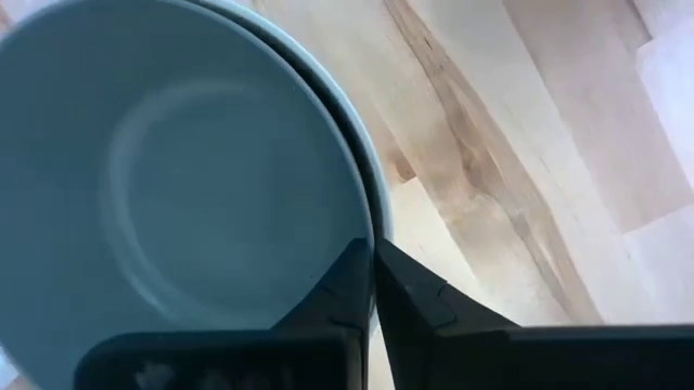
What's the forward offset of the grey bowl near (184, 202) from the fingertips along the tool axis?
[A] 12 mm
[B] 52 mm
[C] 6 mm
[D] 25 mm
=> [B]
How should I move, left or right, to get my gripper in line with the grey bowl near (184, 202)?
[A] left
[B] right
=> [A]
